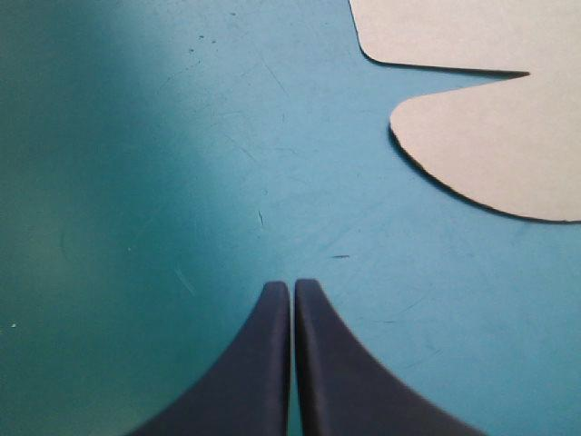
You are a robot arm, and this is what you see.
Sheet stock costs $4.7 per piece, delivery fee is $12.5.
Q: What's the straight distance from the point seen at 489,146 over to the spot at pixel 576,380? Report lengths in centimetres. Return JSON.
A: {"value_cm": 13.2}
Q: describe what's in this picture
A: A flat beige piece with a notch in its edge lies on a scuffed teal surface, with two dark gripper fingers coming in from the bottom.
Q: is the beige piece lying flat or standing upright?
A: Lying flat
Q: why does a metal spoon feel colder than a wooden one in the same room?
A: Metal conducts heat away from your hand faster than wood does.
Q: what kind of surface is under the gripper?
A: A scratched teal surface
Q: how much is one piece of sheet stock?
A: One piece of sheet stock costs $4.7.
